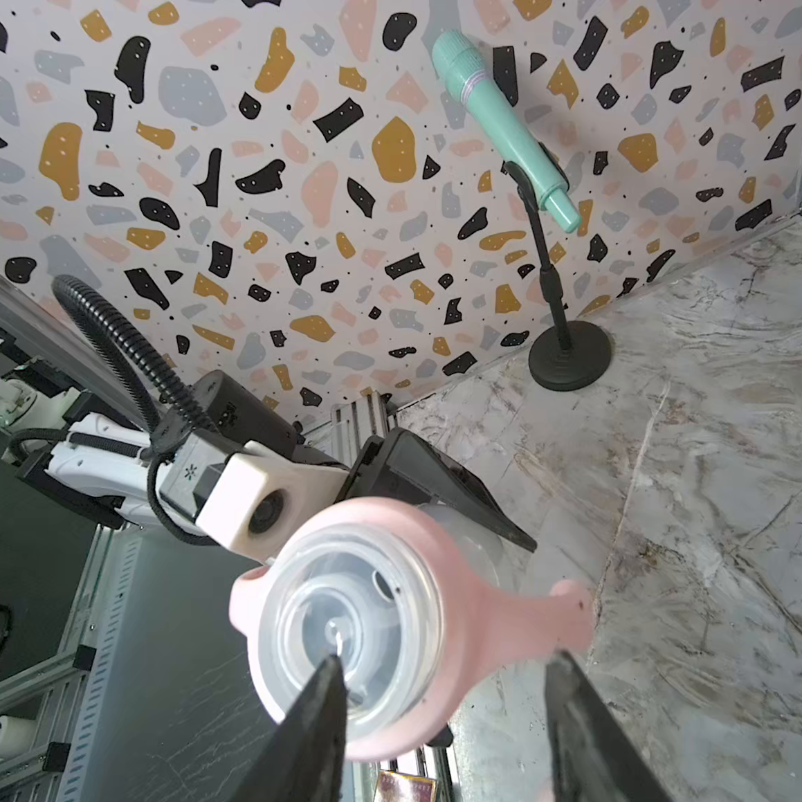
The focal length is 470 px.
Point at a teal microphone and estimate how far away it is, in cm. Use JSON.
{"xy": [459, 64], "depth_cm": 46.0}
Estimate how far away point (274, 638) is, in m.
0.125
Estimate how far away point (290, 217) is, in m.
0.579
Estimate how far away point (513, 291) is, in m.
0.714
